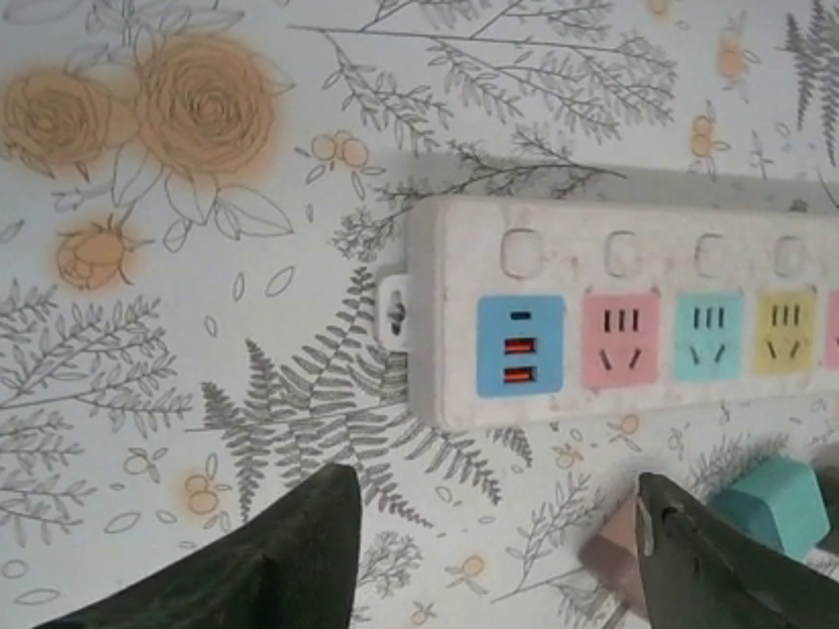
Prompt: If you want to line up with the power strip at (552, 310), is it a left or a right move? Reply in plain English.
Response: I'm going with right.

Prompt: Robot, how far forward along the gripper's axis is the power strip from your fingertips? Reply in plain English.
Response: Estimated 0.12 m.

